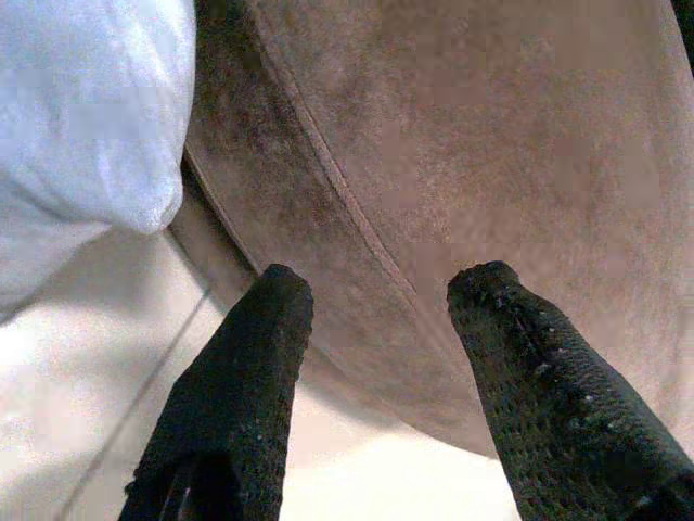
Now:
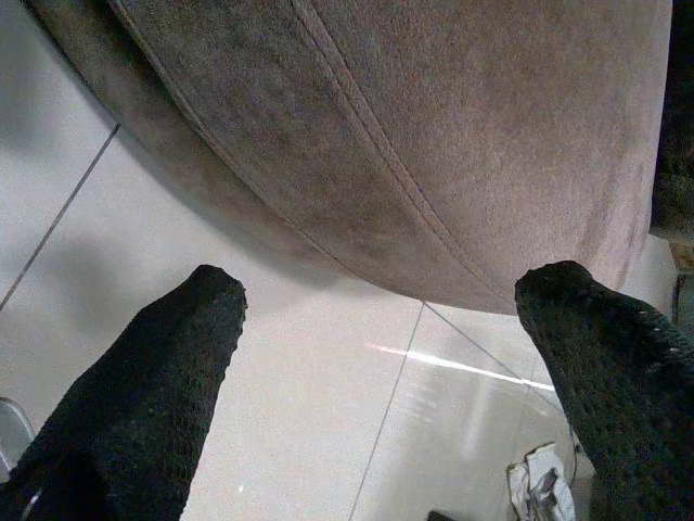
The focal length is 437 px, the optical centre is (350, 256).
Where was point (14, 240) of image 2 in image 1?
[120, 391]
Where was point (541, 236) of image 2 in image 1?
hidden
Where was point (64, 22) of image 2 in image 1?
[182, 219]
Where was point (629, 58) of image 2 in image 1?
[662, 243]
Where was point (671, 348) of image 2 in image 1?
on the gripper
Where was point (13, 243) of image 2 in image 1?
[119, 394]
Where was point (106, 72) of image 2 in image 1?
[210, 255]
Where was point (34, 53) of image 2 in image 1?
[153, 236]
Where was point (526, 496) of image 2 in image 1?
out of view
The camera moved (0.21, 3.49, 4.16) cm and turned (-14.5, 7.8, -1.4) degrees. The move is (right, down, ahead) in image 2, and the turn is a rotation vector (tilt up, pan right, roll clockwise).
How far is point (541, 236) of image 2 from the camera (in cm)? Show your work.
Same point in image 1: hidden, so can't triangulate
Depth by eye: about 23.9 cm
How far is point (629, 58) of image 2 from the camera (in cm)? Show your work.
Same point in image 1: (662, 243)
Lens distortion: small
Without the rotation = (662, 243) rotated by (14.5, -7.8, 1.4) degrees = (590, 141)
Disparity in y = 141 - 58 = 83 px
Pixels from centre = 141 - 256 = -115 px
Depth = (focal length * move down - pixels from centre * move ahead) / disparity = (437 * 3.49 - (-115) * 4.16) / 83 = (1525.13 - (-478.4)) / 83 = 2003.53 / 83 = 24.1 cm
